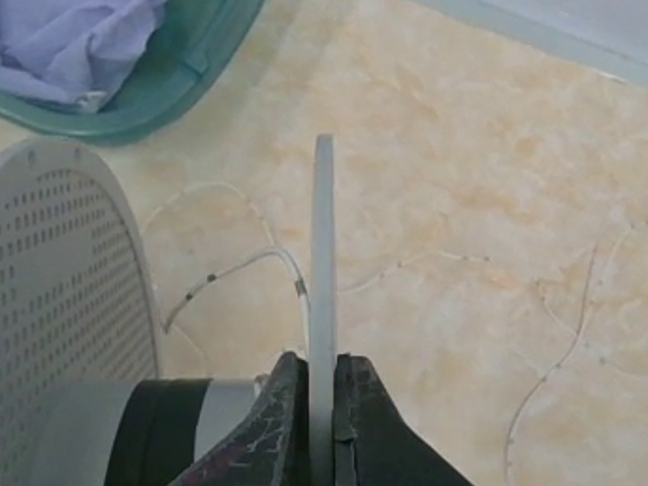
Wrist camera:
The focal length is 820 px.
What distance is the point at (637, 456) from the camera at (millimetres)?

Looks like 524 mm.

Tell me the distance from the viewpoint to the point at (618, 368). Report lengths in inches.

Close to 21.3 in.

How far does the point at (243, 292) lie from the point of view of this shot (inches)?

I'd say 21.4 in.

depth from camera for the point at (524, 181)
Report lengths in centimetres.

That's 57.8 cm.

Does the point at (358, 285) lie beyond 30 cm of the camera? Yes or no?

Yes.

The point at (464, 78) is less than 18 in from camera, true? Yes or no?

No.

